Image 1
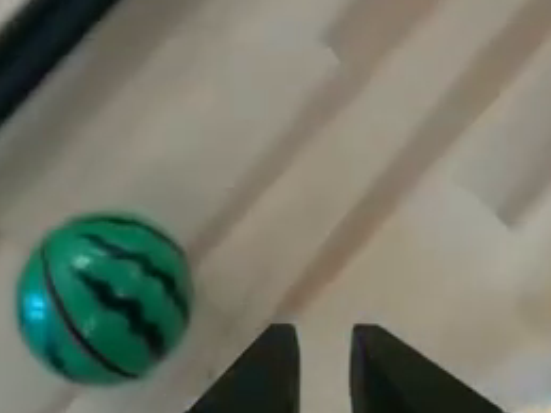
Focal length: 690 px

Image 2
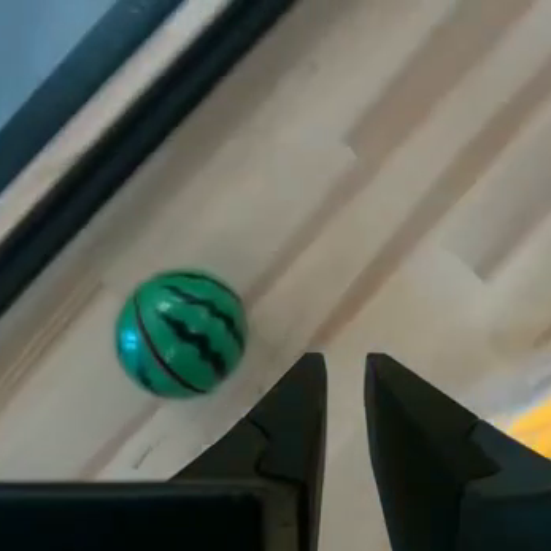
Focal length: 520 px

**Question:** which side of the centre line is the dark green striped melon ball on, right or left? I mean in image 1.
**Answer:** left

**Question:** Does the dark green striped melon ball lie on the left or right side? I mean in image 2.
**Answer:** left

